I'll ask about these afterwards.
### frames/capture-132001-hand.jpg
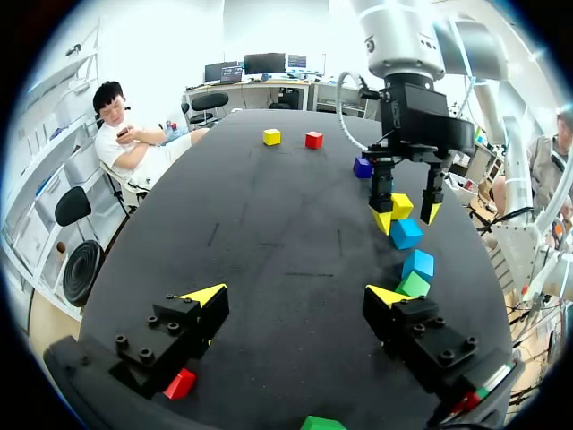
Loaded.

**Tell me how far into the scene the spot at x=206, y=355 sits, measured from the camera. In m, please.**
0.131

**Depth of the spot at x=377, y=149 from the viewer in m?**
0.183

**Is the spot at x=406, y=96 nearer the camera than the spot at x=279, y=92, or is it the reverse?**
spot at x=406, y=96

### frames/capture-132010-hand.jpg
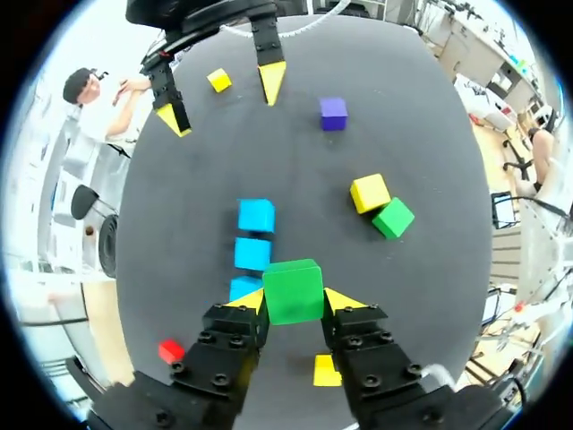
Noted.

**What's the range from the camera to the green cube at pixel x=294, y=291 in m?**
0.094

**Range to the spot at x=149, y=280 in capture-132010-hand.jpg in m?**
0.231

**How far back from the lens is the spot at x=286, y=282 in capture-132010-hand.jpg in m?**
0.095

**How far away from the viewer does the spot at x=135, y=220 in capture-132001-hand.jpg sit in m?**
0.236

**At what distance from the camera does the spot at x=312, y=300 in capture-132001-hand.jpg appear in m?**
0.181

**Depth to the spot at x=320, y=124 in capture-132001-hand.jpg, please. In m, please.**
0.549

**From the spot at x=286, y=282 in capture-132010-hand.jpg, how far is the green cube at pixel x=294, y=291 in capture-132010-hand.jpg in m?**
0.007

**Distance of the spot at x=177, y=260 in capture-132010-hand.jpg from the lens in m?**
0.228

